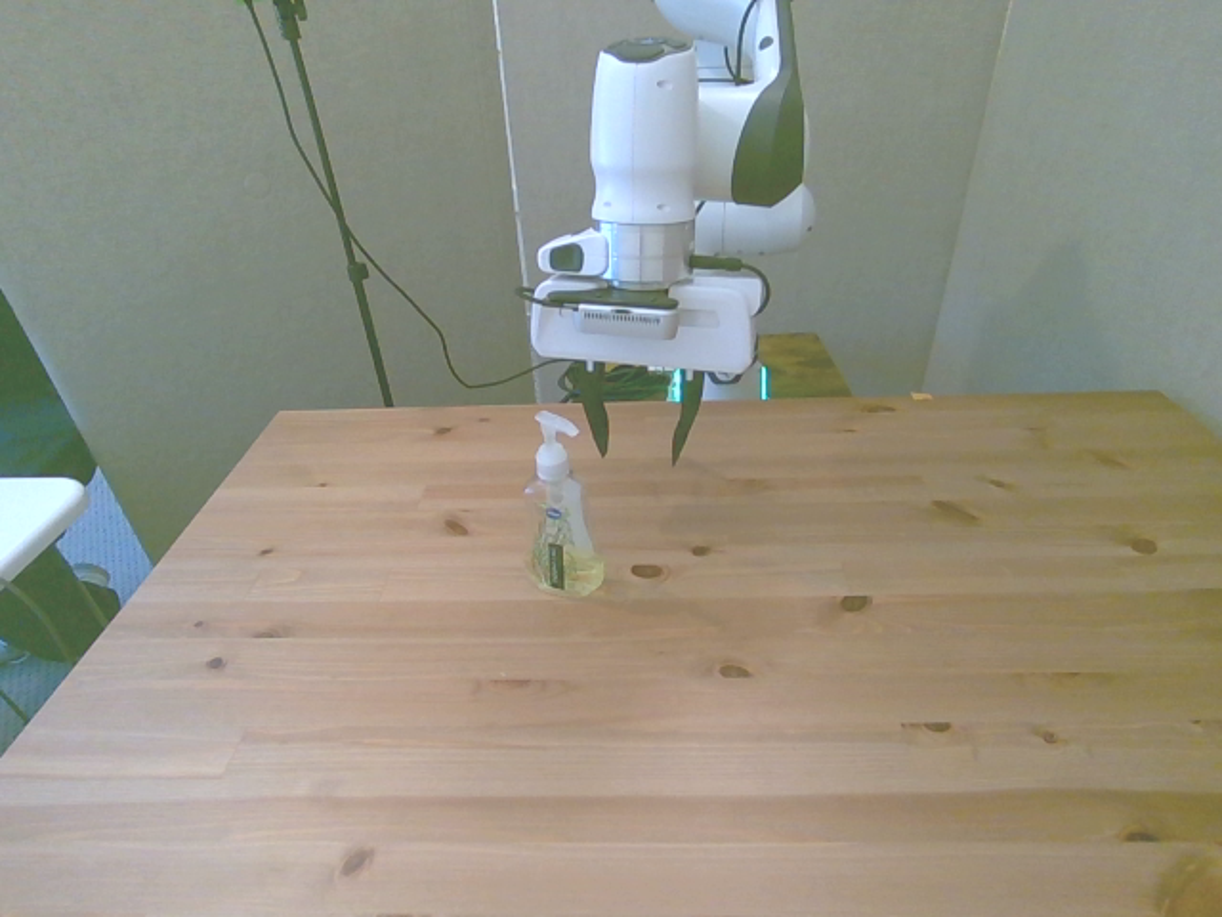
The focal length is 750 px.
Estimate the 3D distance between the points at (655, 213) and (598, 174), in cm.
5.6
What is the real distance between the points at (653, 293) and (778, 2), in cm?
30.5
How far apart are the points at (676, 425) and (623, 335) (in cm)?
9.6
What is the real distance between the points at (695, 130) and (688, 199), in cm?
5.0
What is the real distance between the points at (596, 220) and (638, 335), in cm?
10.3
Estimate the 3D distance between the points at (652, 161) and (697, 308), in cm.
12.4
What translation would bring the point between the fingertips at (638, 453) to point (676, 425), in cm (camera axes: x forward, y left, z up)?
-3.6, -3.3, 2.6
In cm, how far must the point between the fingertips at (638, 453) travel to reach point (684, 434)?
5.6
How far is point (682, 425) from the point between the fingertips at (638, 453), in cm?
6.0
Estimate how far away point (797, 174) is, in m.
0.64
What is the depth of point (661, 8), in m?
0.76
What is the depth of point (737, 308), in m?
0.62
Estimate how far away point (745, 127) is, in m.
0.61
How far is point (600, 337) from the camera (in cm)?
66.1
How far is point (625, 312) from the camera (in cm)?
64.8
